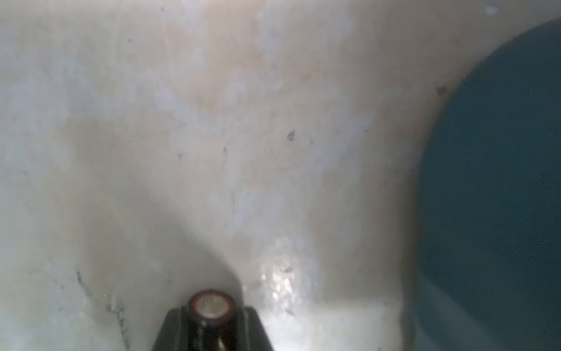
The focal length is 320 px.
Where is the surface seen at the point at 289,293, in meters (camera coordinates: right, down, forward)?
(0.001, 0.033, 0.103)

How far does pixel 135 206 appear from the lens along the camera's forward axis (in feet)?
0.276

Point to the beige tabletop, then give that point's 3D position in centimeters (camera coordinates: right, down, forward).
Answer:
(119, 49), at (-4.0, -2.9, 7.3)

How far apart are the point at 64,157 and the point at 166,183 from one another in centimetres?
2.7

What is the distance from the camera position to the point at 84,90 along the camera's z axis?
2.88 inches

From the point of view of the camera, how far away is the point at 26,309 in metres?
0.083

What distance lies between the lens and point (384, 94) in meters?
0.094

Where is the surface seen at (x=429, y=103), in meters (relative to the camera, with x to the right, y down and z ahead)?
(0.041, -0.020, 0.099)

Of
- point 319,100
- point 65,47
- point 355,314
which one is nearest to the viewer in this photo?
point 65,47

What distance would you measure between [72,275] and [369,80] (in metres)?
0.096

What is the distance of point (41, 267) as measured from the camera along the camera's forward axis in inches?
3.20

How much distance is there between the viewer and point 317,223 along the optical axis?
9.9cm

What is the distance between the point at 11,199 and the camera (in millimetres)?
75

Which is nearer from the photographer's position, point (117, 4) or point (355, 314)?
point (117, 4)

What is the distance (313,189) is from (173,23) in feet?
0.186

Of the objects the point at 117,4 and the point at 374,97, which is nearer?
the point at 117,4

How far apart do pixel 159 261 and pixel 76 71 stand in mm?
53

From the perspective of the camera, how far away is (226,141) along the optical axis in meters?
0.086
